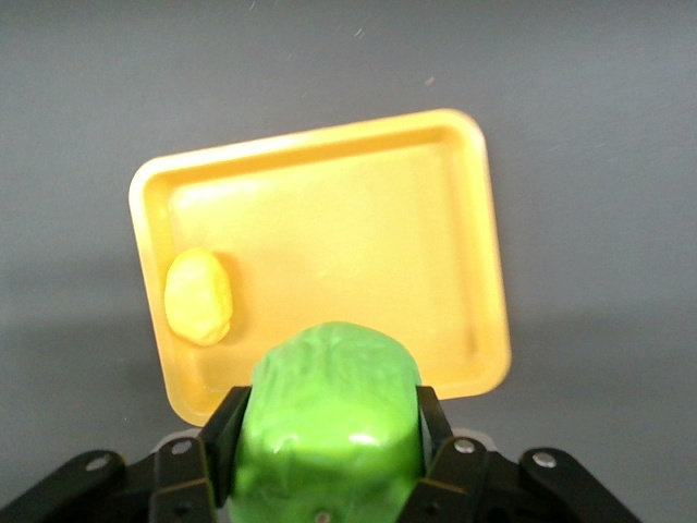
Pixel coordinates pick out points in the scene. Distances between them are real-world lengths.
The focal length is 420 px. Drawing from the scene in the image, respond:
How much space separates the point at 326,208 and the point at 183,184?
143 millimetres

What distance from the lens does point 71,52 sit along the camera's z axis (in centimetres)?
41.3

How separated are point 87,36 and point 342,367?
0.45 m

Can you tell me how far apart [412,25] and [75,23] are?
329 mm

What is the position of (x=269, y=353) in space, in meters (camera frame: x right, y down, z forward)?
(-0.032, 0.036, 0.166)

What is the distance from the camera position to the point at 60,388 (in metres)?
0.44

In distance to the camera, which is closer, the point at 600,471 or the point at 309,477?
the point at 309,477

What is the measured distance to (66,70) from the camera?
0.41 meters

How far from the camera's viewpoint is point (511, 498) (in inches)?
3.99

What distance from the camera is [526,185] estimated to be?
1.331ft

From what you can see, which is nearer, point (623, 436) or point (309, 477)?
point (309, 477)

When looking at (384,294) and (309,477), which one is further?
(384,294)

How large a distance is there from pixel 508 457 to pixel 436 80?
0.38 m

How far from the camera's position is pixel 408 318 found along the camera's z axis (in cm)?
42.0

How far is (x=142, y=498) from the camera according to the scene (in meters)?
0.10

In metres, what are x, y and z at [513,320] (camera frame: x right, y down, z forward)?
(0.161, 0.057, 0.418)

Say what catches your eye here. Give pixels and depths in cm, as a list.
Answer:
- potato (198,295): 37.5 cm
- tray (349,240): 41.5 cm
- green apple (332,420): 13.1 cm

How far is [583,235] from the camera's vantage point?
40.8 cm
